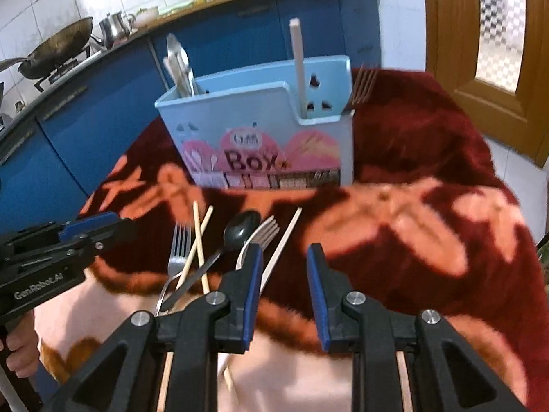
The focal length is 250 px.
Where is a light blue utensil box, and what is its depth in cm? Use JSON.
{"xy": [240, 134], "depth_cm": 21.8}
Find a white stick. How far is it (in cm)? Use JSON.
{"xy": [294, 26], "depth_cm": 15.8}
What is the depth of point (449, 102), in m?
0.306
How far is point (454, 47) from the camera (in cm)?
93.1
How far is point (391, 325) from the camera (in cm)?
6.9
